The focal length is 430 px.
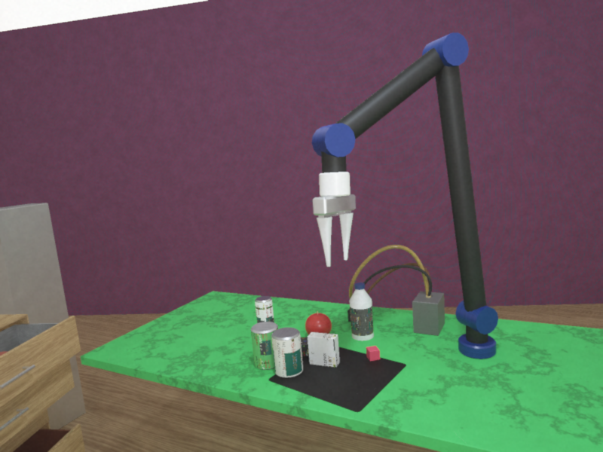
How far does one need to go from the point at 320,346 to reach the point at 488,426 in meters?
0.436

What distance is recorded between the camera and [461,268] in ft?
3.607

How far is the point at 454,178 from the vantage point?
3.414 ft

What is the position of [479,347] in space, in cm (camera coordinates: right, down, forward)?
(46.0, 31.4, 110.3)

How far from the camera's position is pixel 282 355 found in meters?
1.081

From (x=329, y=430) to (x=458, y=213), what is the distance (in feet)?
4.575

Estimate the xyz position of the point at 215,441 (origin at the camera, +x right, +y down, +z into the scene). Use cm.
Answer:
(-39.9, 100.6, 199.3)

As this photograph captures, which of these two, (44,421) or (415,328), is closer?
(415,328)

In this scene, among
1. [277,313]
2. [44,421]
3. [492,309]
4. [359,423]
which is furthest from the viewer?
[44,421]

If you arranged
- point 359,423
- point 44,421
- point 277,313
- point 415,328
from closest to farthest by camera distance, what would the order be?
1. point 359,423
2. point 415,328
3. point 277,313
4. point 44,421

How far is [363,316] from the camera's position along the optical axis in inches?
49.69

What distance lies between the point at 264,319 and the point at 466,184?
692 millimetres

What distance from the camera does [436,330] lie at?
1261 mm

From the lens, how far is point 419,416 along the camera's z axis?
0.895 meters

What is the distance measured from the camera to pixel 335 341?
3.672 ft

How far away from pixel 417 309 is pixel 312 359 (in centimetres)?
35.8

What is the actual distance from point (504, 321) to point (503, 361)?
0.877 ft

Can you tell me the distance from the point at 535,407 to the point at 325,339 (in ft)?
1.614

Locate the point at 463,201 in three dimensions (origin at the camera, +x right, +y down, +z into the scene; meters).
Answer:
(0.397, -0.060, 1.045)

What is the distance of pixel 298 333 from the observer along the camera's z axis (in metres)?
1.101

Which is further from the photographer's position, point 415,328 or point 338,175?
point 415,328

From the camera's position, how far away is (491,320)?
110.4 centimetres

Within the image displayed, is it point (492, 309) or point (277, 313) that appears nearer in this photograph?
point (492, 309)
